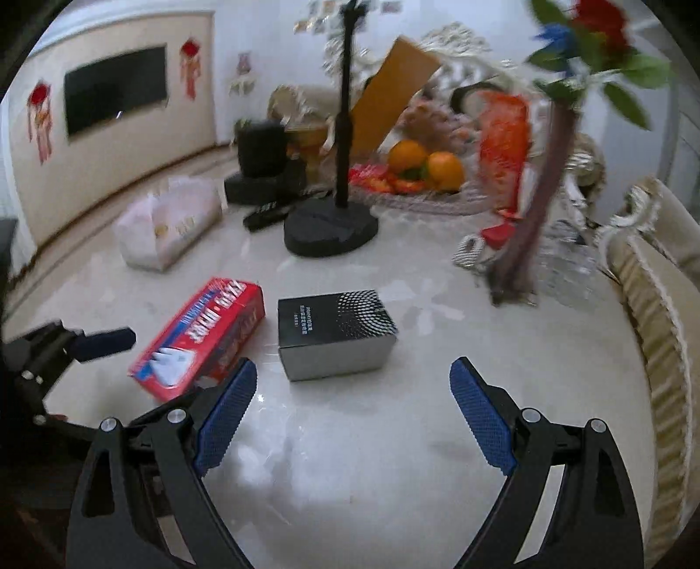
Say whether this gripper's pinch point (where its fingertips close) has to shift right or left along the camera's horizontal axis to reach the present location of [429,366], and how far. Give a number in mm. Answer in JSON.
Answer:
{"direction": "right", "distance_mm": 53}

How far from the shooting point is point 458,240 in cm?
32.1

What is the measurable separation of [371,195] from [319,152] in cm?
16.6

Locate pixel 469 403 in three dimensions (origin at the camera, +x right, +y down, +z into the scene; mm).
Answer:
(43, 44, 89)

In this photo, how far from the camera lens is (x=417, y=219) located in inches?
14.04

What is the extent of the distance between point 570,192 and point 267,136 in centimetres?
107.4

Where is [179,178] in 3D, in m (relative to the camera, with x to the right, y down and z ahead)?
(-0.228, -0.140, 0.271)

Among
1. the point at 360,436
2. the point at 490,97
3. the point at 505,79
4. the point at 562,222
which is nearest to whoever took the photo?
the point at 360,436

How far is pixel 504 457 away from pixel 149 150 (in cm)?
328.5

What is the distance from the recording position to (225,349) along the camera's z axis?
157 mm

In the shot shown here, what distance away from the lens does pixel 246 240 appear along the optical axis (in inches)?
11.63

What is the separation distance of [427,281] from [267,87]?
328.3 centimetres

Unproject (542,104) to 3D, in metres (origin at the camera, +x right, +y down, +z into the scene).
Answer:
(1.098, -1.069, 0.996)

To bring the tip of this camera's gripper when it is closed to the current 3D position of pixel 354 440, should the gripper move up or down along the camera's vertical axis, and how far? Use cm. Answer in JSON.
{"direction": "down", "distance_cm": 5.4}

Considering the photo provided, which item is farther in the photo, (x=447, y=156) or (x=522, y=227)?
(x=447, y=156)

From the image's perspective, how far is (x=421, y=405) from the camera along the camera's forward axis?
15.9 cm

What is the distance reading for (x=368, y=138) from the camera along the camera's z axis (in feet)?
1.546

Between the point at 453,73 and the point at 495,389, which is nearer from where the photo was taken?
the point at 495,389

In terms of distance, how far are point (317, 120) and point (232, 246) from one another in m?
1.242

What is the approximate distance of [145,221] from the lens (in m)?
0.221

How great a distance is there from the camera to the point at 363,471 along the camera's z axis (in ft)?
0.411

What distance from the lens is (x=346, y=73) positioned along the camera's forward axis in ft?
0.704

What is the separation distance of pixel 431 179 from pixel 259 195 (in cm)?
25.5

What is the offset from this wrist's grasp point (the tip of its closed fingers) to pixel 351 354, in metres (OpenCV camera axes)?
(-0.003, 0.004, 0.029)

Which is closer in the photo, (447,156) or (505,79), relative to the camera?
(447,156)

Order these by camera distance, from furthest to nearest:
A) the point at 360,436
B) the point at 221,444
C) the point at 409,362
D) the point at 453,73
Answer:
1. the point at 453,73
2. the point at 409,362
3. the point at 360,436
4. the point at 221,444

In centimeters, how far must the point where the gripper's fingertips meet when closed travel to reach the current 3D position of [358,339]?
2.0
